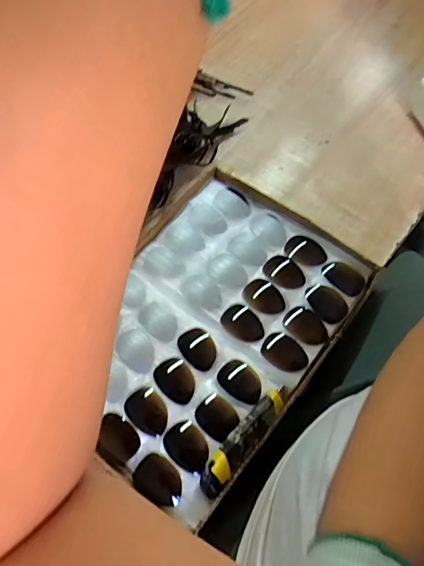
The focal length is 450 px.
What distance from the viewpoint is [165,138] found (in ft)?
0.368

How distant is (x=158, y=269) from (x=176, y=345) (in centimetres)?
12.1

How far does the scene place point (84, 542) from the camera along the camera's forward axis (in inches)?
5.47

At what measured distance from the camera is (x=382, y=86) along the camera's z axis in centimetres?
95.9

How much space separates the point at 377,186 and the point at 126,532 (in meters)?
0.744

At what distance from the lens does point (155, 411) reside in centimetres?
59.7

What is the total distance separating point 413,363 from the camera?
32.8 centimetres

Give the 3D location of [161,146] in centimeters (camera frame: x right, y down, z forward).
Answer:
(-1.3, -3.5, 11.4)

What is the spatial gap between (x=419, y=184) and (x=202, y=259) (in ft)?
1.353

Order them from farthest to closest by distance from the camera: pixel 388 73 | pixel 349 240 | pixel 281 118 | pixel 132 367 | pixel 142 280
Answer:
pixel 388 73
pixel 281 118
pixel 349 240
pixel 142 280
pixel 132 367

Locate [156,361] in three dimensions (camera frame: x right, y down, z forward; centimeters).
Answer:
(-7.3, 10.4, 59.1)

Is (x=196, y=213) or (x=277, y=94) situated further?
(x=277, y=94)

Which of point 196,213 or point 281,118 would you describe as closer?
point 196,213

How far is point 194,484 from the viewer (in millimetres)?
529

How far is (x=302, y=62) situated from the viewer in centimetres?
92.6

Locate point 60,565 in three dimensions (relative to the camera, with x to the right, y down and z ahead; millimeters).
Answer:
(-44, 82, 131)

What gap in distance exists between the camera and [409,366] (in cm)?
32.7

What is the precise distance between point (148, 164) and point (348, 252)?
577mm

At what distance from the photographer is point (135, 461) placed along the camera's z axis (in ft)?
1.753

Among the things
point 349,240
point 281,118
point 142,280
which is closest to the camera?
point 142,280

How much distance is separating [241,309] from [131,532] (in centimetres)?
50.5

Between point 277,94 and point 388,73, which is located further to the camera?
point 388,73

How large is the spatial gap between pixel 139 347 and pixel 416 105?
690mm
